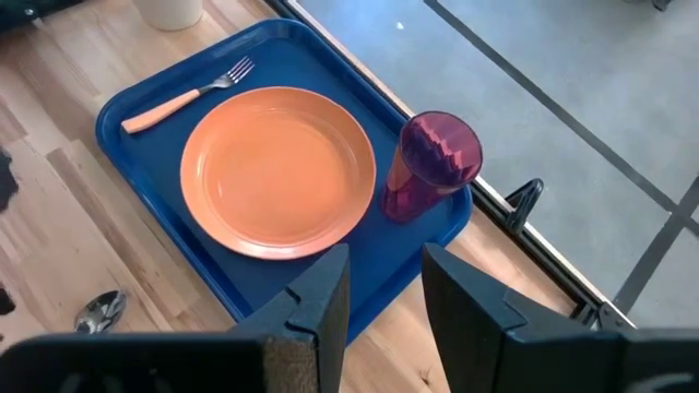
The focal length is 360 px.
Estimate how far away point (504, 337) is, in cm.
6.0
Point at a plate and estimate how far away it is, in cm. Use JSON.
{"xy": [277, 169], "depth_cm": 49.1}
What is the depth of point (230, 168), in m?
0.48
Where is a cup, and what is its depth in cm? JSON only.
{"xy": [438, 157], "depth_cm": 36.1}
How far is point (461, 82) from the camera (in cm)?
183.2
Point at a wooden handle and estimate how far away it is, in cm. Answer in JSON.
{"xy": [134, 124], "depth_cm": 47.7}
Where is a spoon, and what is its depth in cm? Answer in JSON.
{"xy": [98, 317], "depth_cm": 39.6}
